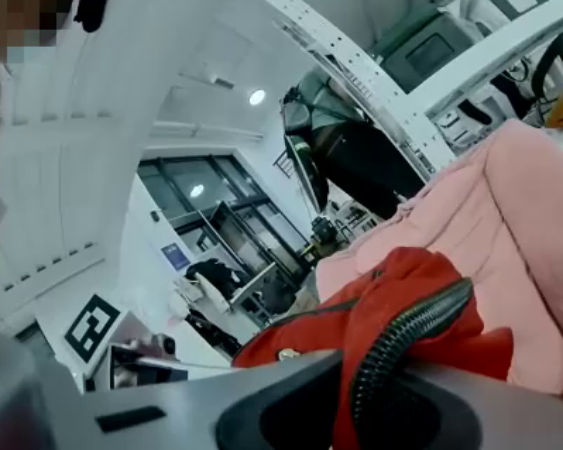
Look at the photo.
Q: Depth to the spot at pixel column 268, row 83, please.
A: 5.788 metres
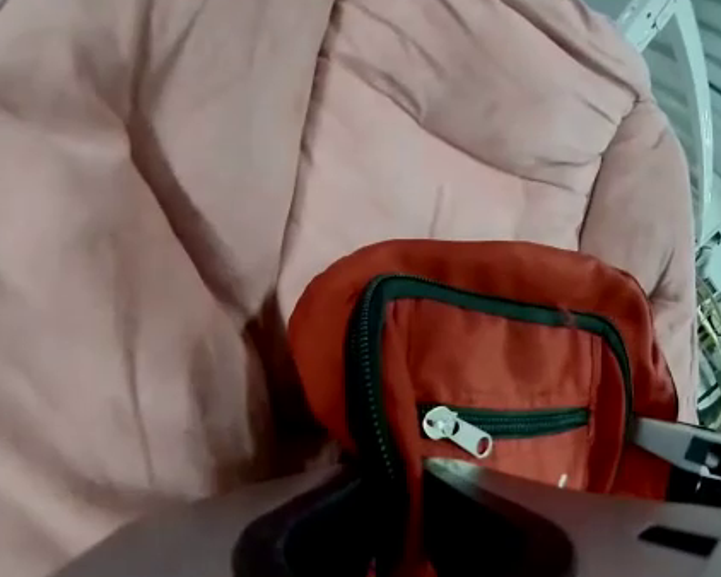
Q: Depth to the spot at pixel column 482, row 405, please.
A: 0.115 metres
